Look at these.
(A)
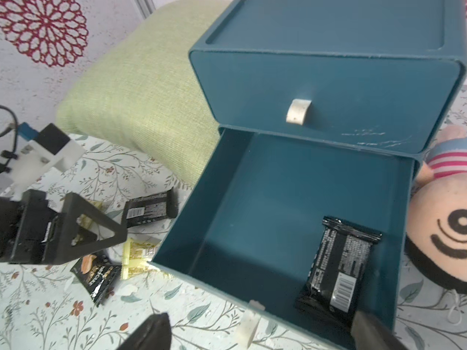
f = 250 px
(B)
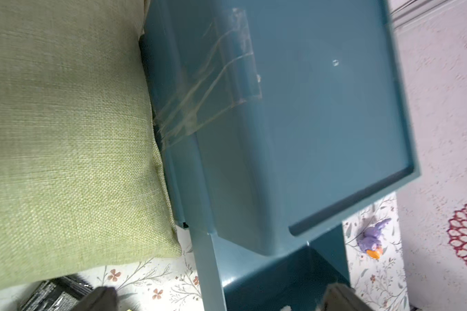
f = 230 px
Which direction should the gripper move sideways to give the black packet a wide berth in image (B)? right
